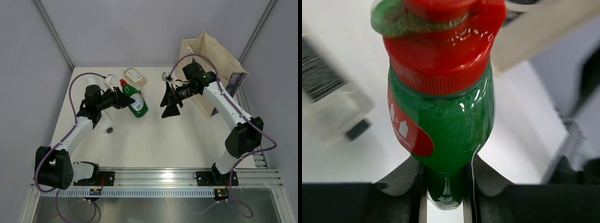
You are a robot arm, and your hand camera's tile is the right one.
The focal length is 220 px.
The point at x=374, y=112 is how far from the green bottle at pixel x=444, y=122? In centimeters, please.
29.4 cm
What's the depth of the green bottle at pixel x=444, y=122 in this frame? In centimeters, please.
7.3 cm
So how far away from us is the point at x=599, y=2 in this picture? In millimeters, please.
393 mm
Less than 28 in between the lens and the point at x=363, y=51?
yes
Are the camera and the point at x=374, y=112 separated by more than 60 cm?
no
